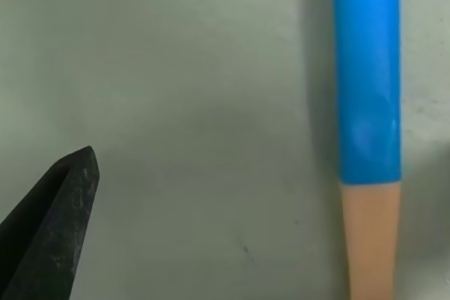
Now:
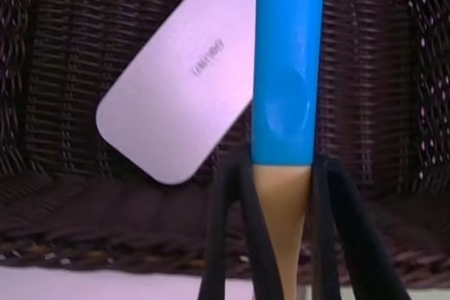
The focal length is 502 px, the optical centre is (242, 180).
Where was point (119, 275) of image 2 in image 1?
out of view
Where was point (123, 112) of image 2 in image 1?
out of view
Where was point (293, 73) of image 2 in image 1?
moved
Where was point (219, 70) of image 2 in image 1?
out of view
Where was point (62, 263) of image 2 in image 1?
out of view
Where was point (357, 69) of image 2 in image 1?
out of view
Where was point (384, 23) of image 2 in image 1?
out of view
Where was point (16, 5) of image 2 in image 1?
out of view
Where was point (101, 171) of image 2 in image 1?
out of view
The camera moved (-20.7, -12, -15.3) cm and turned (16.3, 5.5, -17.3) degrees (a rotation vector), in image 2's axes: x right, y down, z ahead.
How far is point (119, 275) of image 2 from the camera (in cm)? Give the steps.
Same point in image 1: out of view, so can't triangulate
Depth: about 29.0 cm
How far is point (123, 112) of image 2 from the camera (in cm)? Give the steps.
Same point in image 1: out of view, so can't triangulate
Depth: about 26.4 cm
